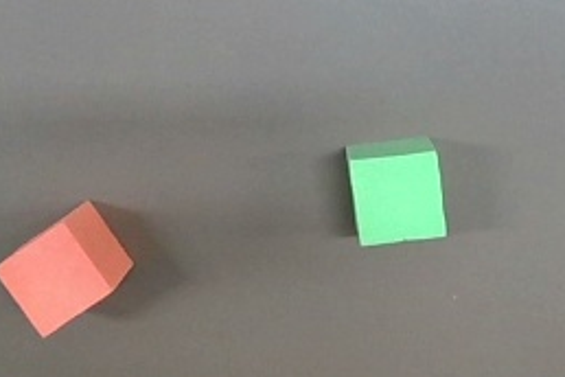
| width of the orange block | 7.7 centimetres |
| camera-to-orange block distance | 57.8 centimetres |
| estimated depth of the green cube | 56.3 centimetres |
